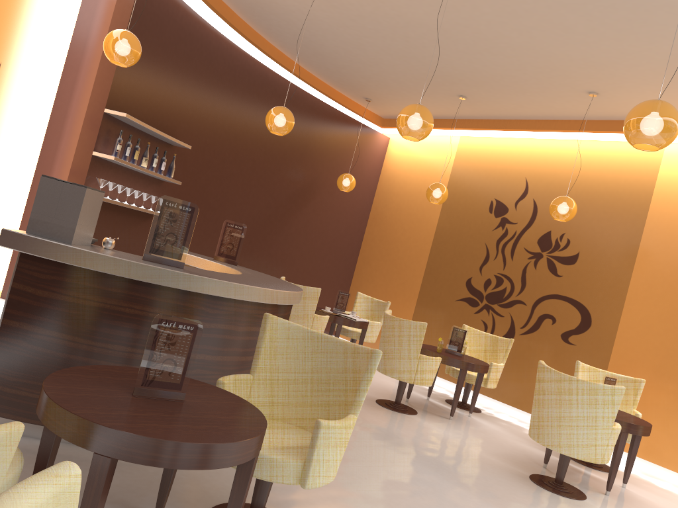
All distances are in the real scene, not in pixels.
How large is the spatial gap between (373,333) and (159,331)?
6638mm

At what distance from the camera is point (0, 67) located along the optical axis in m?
5.39

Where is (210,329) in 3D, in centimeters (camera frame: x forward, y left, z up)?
(365, 80, -47)

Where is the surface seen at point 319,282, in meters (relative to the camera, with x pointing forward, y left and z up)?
(10.01, 0.33, -0.49)

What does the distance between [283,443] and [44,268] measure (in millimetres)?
1634

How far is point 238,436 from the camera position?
7.04 ft

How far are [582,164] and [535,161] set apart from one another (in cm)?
69

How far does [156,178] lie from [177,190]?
44 centimetres

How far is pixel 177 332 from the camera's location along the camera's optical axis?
7.75 ft

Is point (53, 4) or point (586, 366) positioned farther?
point (586, 366)

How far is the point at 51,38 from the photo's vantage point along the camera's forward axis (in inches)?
235

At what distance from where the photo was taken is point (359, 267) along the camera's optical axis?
10.5m

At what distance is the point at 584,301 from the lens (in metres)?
7.60

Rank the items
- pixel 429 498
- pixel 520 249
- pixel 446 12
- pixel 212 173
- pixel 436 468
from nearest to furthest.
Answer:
1. pixel 429 498
2. pixel 436 468
3. pixel 446 12
4. pixel 212 173
5. pixel 520 249

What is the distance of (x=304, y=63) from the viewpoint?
8.34 metres

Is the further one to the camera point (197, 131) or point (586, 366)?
point (197, 131)

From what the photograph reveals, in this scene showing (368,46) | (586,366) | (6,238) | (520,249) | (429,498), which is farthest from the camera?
(520,249)

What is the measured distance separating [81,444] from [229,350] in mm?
1882

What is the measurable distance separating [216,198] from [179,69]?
1822 millimetres

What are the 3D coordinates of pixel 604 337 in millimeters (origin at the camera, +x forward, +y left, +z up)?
(7333, -3320, -1046)

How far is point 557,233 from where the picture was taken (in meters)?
8.03

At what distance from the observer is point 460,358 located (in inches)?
269

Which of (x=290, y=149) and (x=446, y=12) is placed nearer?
(x=446, y=12)
